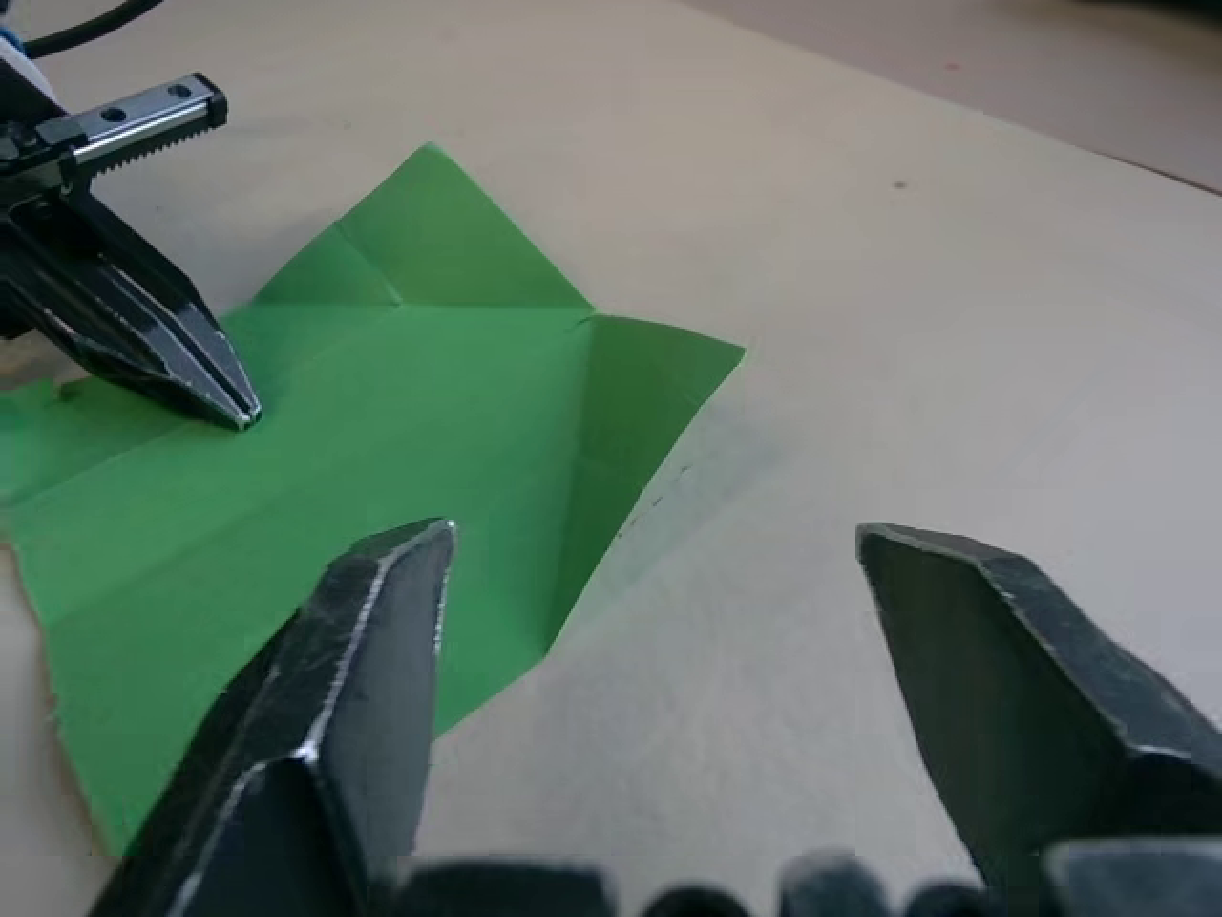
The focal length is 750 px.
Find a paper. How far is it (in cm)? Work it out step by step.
Location: (382, 438)
Edge pixels: (50, 661), (636, 321)
Span in pixels = √((636 − 50)² + (661 − 321)²) = 677 px
Real span ≈ 15.0 cm
Depth = focal length × real span ÷ span in pixels = 750 × 15.0 ÷ 677 = 16.6 cm
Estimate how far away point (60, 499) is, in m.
0.18
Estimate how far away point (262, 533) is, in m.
0.17
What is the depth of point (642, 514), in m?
0.16
